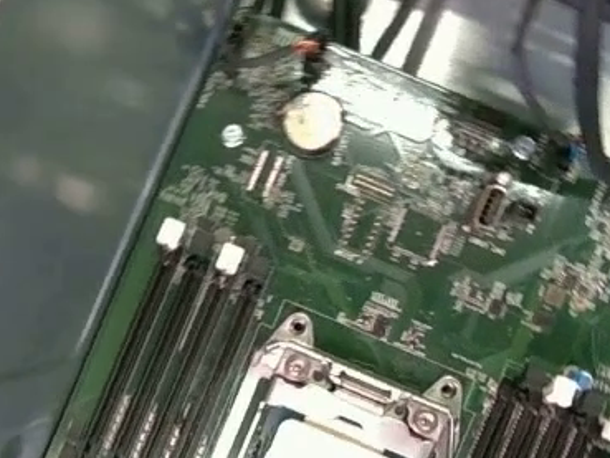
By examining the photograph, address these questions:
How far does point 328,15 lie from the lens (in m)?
0.25

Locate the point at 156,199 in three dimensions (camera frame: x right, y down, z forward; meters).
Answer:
(-0.052, -0.010, 0.227)

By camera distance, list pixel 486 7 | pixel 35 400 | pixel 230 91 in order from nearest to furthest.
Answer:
pixel 35 400
pixel 230 91
pixel 486 7

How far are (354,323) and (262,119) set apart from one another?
77mm

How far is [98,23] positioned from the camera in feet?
0.45

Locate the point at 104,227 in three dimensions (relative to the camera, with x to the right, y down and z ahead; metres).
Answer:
(-0.060, 0.000, 0.194)

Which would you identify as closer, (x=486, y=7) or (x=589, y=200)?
(x=589, y=200)

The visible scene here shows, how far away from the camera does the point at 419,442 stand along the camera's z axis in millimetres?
214

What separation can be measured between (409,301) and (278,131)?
74 millimetres

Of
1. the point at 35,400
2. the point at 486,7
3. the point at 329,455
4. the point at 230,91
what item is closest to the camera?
the point at 35,400

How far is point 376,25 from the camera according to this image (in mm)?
252

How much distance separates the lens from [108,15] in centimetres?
14.0

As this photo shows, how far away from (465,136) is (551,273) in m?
0.06

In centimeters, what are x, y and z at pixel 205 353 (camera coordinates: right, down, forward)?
(-3.4, 4.2, 21.9)

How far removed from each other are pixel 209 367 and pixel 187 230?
47mm

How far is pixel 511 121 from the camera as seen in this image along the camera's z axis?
0.23 m

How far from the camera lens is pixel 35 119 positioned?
4.93 inches

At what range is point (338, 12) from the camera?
0.24 metres

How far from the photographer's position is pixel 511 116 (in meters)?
0.23

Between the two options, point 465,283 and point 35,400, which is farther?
point 465,283

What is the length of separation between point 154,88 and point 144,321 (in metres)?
0.08

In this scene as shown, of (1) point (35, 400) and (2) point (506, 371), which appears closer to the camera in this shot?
(1) point (35, 400)

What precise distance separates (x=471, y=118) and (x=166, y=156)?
0.11m
